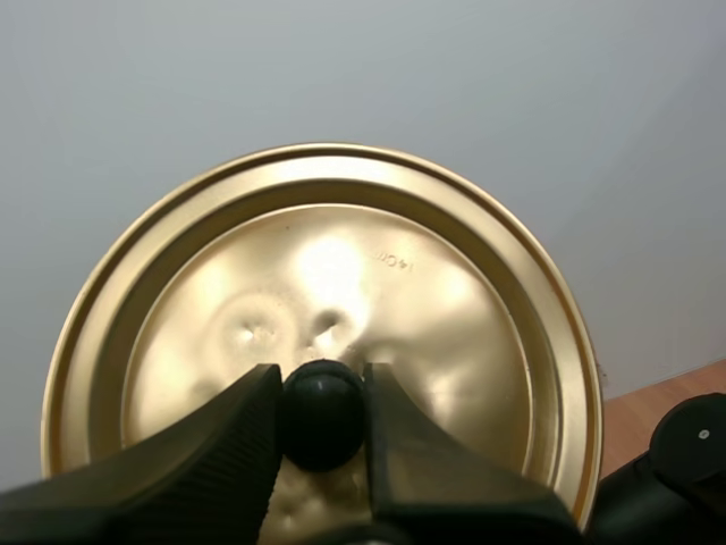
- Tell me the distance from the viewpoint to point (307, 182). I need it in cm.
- 15.3 cm
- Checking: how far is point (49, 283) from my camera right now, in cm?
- 41.7 cm
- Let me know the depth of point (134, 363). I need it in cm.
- 14.8 cm
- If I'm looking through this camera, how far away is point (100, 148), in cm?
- 37.7 cm
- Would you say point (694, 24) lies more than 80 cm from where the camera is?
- No
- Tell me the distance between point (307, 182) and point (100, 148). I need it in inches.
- 12.5 in
